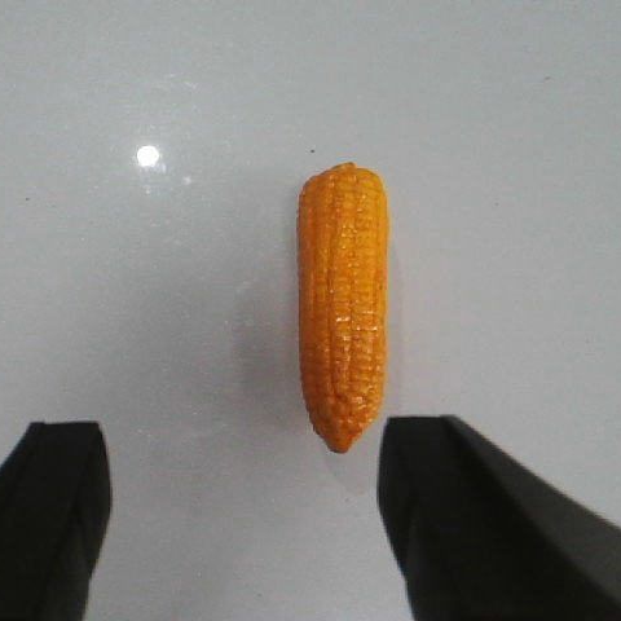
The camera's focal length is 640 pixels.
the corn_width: 0.038 m
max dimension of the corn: 0.134 m
